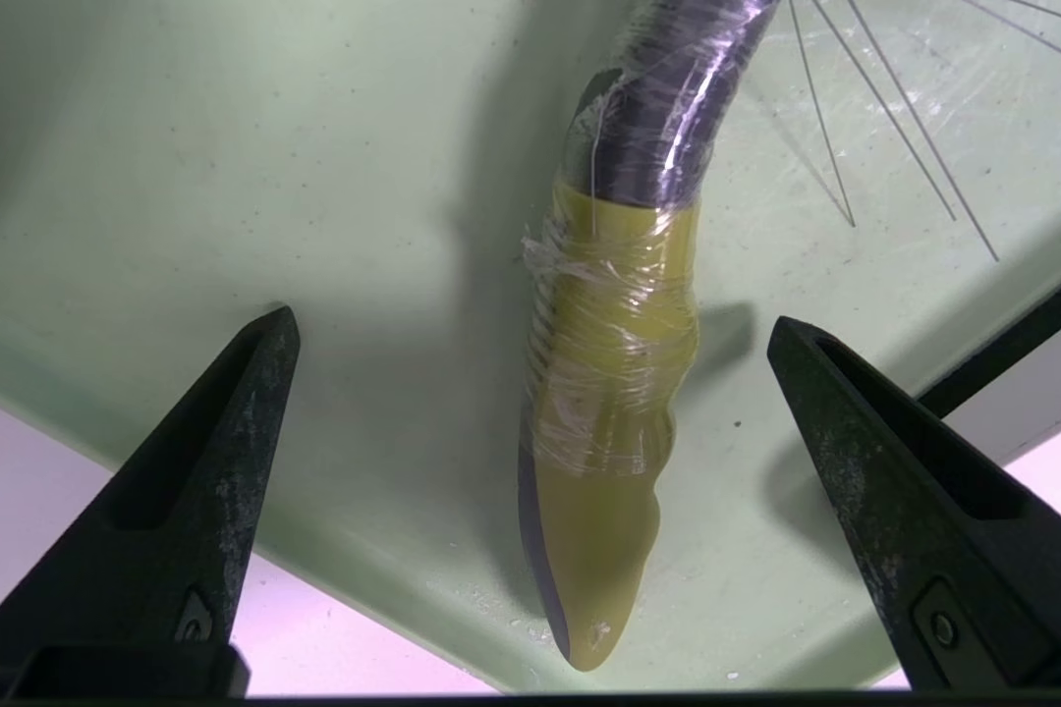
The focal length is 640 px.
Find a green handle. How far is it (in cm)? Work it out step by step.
Pixel: (607, 394)
Edges: (524, 421), (672, 436)
Size in the image = √((672 − 524)² + (436 − 421)²) = 149 px
True size ≈ 2.6 cm
Depth = focal length × true size ÷ size in the image = 640 × 2.6 ÷ 149 = 11.2 cm
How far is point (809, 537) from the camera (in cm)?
16.0
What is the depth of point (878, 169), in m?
0.119
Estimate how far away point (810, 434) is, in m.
0.110
